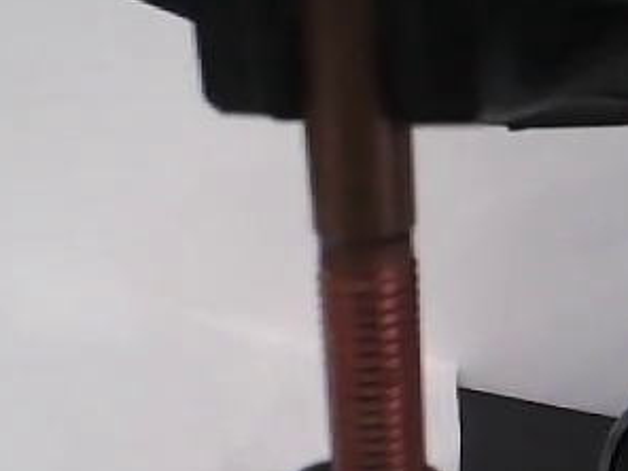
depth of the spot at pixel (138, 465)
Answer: 57.0 centimeters
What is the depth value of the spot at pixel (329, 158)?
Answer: 8.8 centimeters
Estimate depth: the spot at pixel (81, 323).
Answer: 71.5 centimeters
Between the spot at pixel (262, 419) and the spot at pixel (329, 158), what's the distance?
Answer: 56.0 centimeters
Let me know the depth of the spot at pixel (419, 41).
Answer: 8.2 centimeters
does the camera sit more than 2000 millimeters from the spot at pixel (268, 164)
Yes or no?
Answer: No
